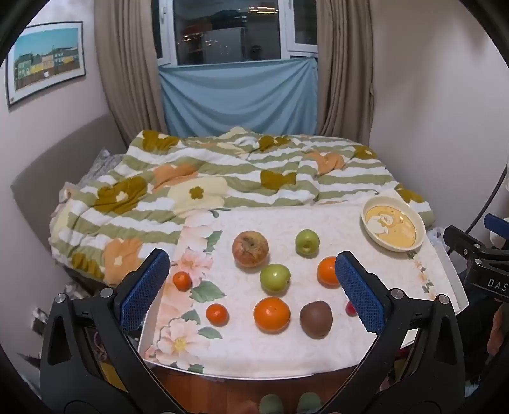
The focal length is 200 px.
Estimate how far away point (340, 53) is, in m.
1.032
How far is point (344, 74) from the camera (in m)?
1.143
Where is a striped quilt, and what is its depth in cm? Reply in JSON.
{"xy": [223, 178], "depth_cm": 90.6}
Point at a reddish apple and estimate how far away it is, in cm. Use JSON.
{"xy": [250, 248], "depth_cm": 35.3}
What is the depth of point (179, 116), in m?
1.529
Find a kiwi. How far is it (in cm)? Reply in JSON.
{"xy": [316, 318], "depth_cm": 24.7}
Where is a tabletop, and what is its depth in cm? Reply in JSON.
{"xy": [286, 357], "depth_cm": 22.8}
